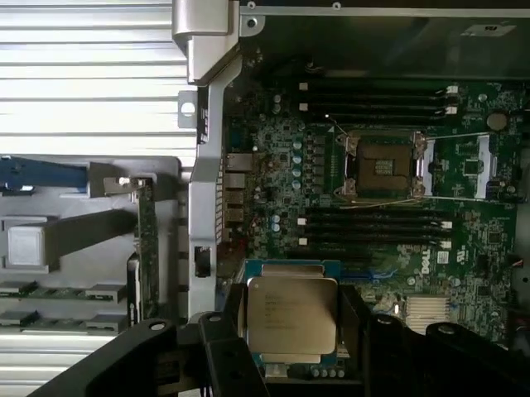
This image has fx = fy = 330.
Which sits further from the lens, the green motherboard at (282, 173) or the point at (192, 92)?
The green motherboard at (282, 173)
Which sits further from the lens, the point at (428, 127) or the point at (216, 238)?
The point at (428, 127)
Which sits further from the lens, the point at (185, 359) or the point at (356, 151)?
The point at (356, 151)
What's the distance to the point at (84, 293) from the camera position?
Roughly 36.2 cm
